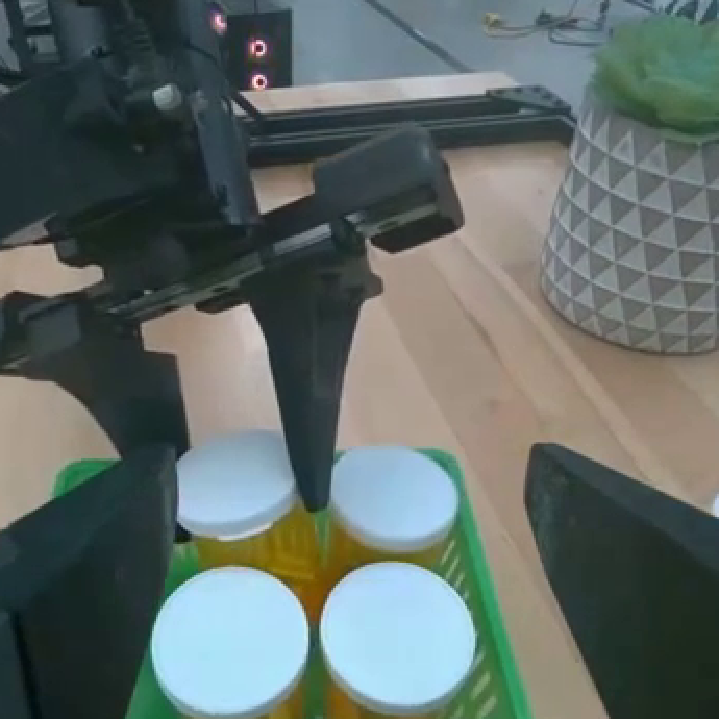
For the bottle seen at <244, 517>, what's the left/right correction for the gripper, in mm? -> left by 27 mm
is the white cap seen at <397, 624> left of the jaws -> no
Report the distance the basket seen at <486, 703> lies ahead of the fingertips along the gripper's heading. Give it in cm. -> roughly 5.3 cm
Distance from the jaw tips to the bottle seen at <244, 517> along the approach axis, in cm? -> roughly 9.6 cm
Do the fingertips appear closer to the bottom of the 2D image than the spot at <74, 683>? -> no
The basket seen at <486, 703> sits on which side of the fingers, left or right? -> right
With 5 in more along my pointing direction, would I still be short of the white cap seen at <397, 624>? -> no
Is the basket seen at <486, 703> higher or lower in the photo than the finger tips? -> lower
